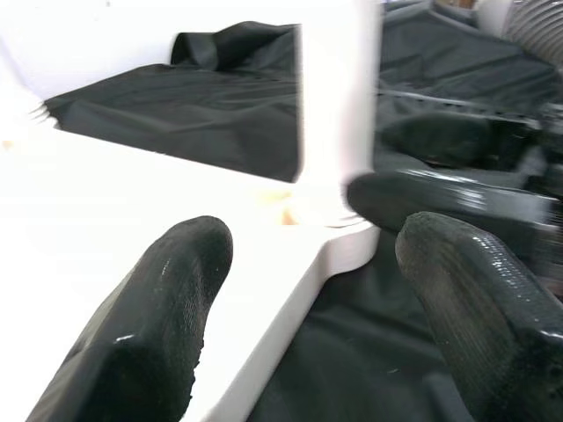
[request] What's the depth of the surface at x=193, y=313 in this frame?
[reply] 7.1 centimeters
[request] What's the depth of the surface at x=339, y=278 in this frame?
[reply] 20.9 centimeters
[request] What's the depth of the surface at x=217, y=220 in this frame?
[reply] 9.7 centimeters
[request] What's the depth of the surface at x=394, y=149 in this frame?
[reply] 21.2 centimeters
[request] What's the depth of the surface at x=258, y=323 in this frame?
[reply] 16.0 centimeters
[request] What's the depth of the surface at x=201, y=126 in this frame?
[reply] 38.0 centimeters
